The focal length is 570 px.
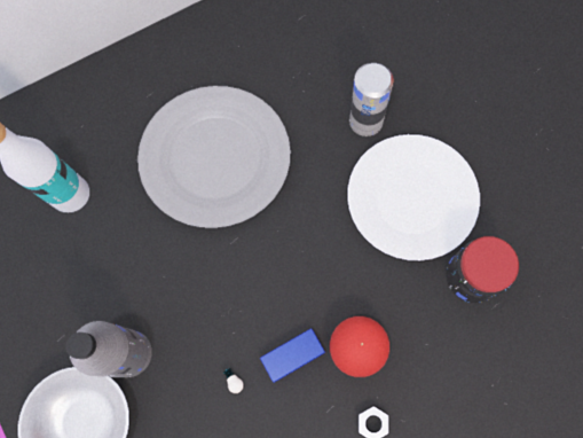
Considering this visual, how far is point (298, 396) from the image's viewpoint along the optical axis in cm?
79.5

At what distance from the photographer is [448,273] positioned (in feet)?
2.67

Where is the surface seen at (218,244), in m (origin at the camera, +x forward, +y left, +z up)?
(0.862, 0.110, -0.039)

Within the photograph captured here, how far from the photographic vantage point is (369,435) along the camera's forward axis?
75.7 cm

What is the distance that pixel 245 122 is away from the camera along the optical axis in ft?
2.99

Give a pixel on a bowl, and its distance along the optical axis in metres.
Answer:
(72, 425), 0.794 metres

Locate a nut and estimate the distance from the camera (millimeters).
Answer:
[383, 425], 760 millimeters

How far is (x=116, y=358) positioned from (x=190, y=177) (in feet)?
1.01

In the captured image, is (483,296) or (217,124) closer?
(483,296)

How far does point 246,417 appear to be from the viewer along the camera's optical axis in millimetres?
790

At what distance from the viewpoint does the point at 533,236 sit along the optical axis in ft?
2.77

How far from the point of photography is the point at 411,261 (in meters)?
0.84

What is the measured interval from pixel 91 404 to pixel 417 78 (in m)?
0.70

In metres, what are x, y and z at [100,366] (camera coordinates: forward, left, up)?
(0.684, 0.227, -0.175)

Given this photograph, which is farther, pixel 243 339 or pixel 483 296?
pixel 243 339

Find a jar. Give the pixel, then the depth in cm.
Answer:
(482,270), 74.0 cm

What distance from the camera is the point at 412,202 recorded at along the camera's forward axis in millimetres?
864

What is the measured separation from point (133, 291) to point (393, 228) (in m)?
0.40

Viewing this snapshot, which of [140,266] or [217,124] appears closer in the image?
[140,266]

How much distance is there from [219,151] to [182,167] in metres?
0.06

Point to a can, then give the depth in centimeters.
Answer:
(370, 99), 78.3 centimeters
